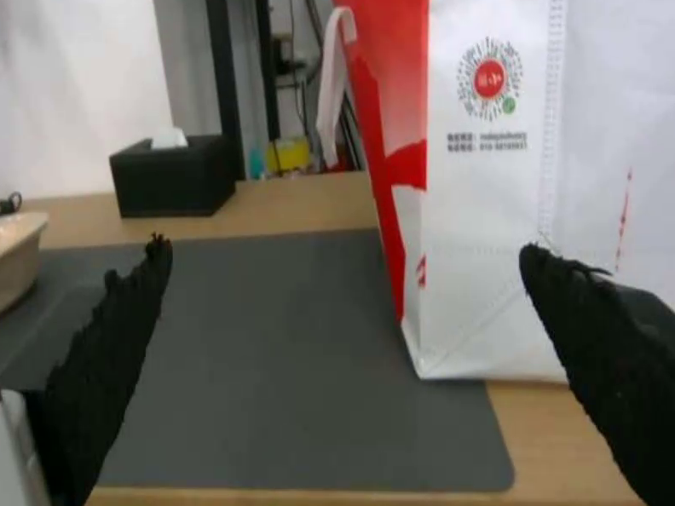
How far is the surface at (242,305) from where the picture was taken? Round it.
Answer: 20in.
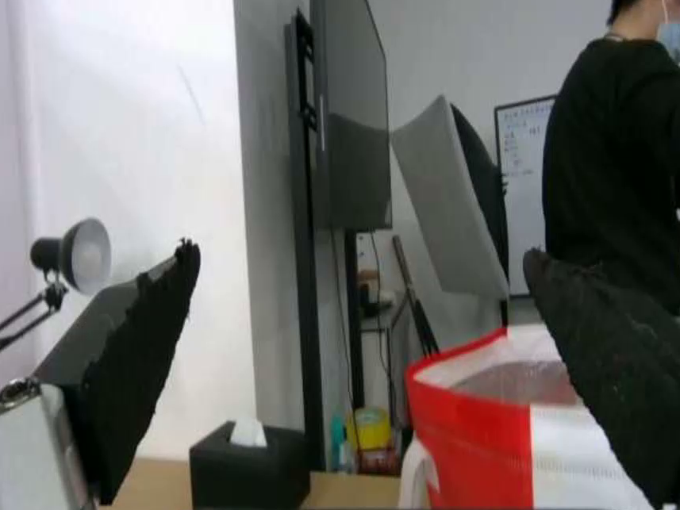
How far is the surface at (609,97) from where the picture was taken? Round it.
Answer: 39in.
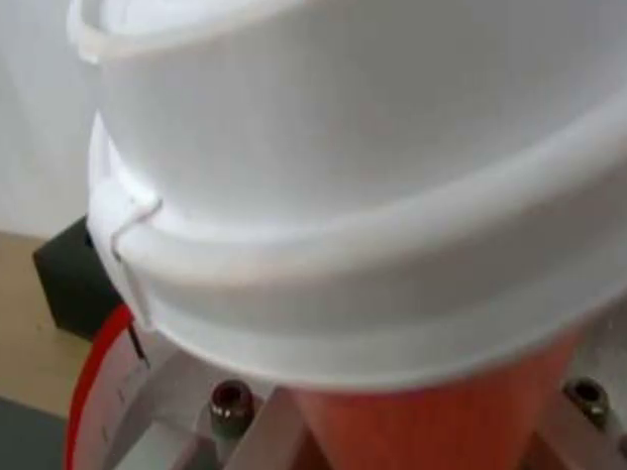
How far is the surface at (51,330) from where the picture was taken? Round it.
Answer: 29in.
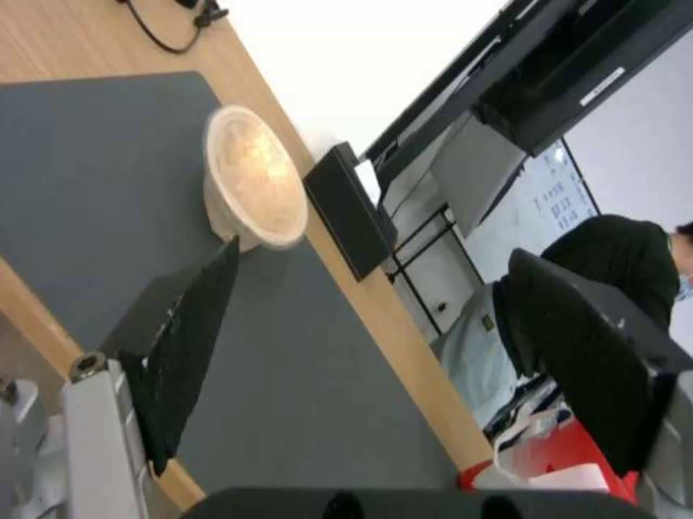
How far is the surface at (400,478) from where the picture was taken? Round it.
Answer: 21in.
